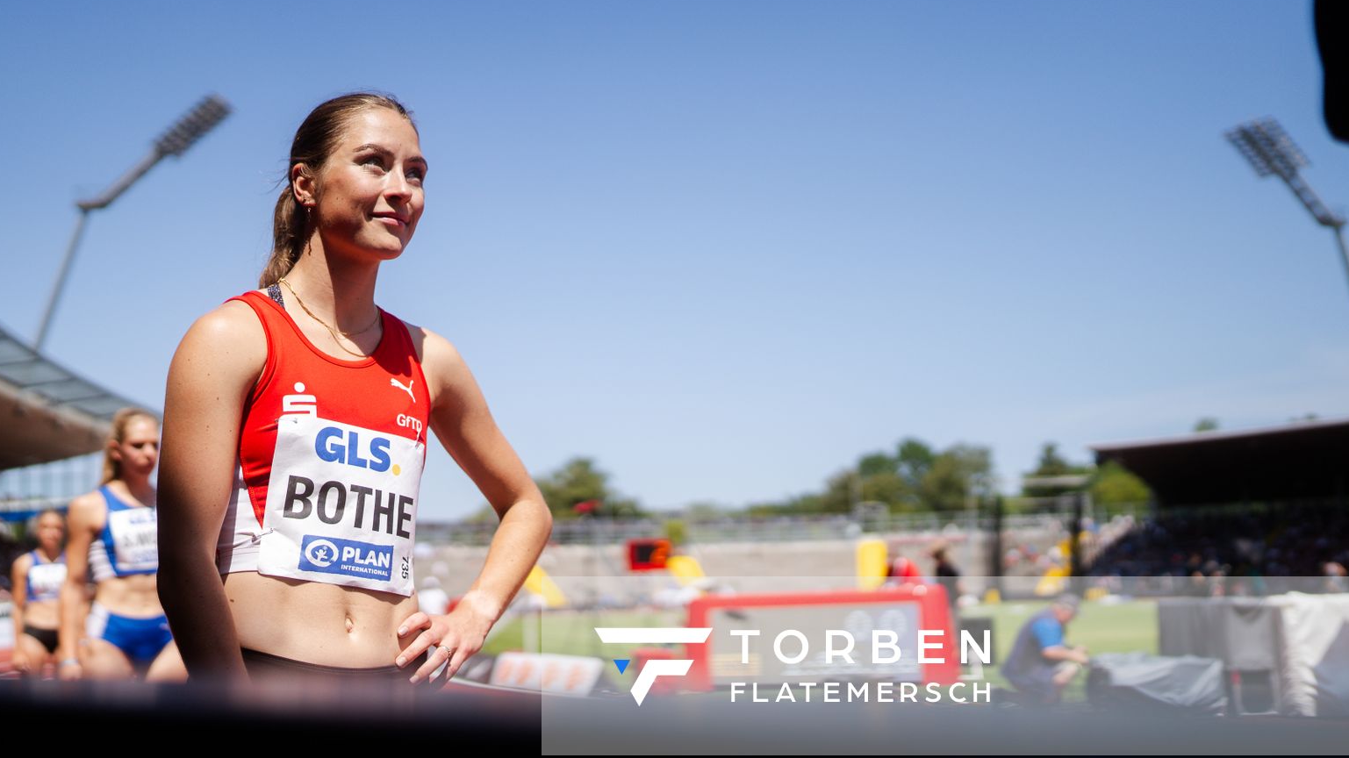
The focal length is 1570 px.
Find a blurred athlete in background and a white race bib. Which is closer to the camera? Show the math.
Blurred athlete in background: pixel (116, 567), depth ≈ 418.7 cm
White race bib: pixel (341, 504), depth ≈ 179.7 cm
Depths: 179.7 < 418.7
Closer: white race bib
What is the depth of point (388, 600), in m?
1.846
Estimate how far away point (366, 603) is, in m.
1.814
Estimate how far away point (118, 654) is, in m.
4.187
